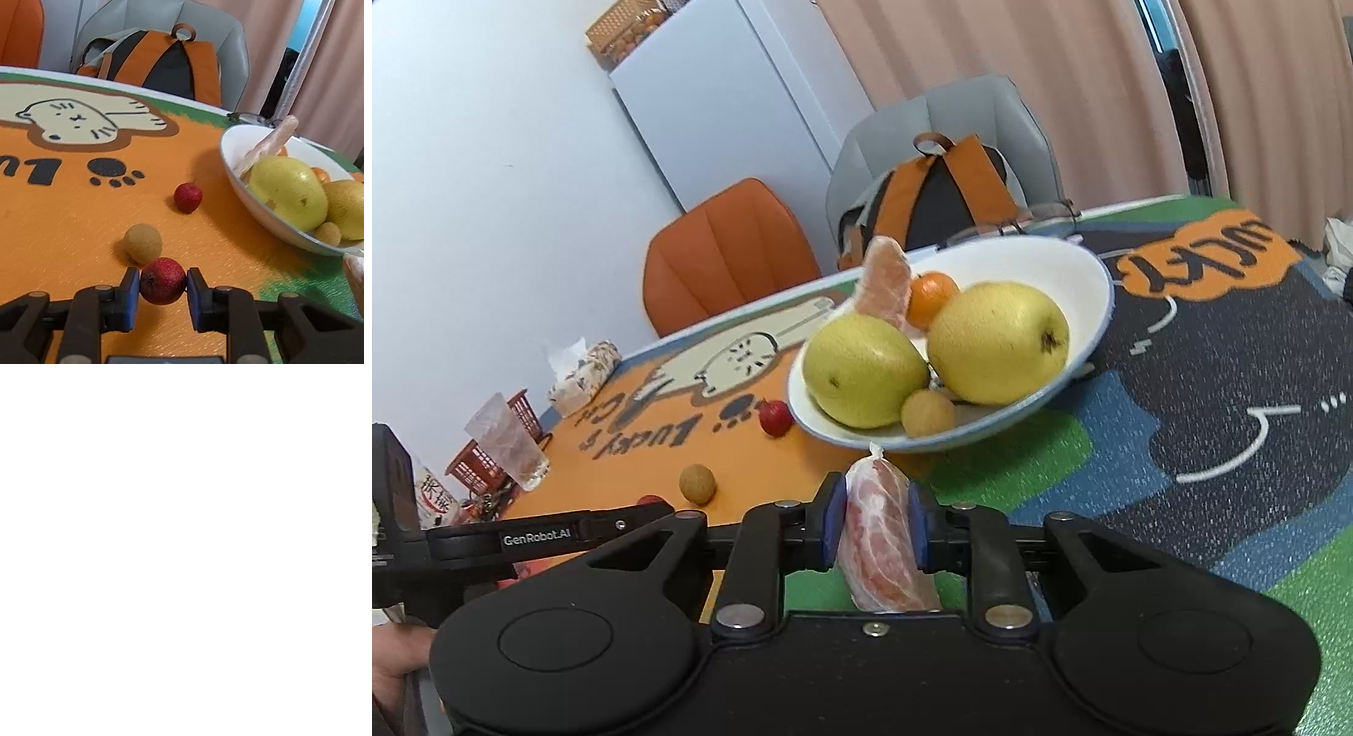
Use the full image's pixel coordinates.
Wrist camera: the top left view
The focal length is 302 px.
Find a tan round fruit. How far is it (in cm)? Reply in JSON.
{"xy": [143, 244], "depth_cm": 19.6}
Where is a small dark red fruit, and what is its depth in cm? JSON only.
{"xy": [163, 280], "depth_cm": 14.1}
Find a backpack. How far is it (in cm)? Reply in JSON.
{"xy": [151, 59], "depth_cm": 65.3}
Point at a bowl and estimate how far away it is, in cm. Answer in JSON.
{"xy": [238, 144], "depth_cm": 32.2}
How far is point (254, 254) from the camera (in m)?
0.243
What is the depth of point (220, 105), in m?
0.683
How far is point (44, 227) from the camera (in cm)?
20.5
